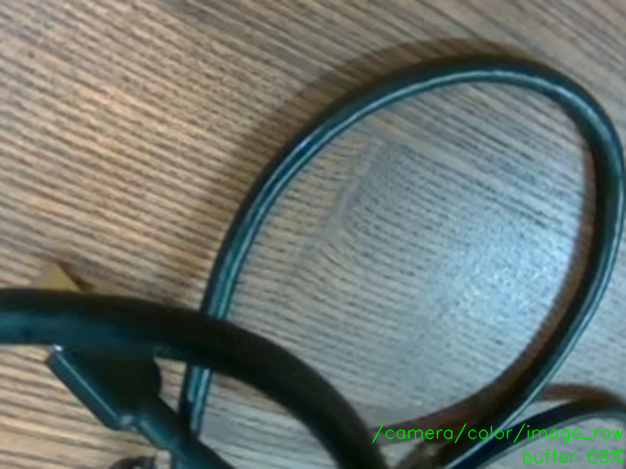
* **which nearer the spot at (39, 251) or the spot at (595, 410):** spot at (39, 251)
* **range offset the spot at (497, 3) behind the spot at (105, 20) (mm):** 20
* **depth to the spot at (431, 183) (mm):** 147
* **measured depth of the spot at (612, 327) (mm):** 182
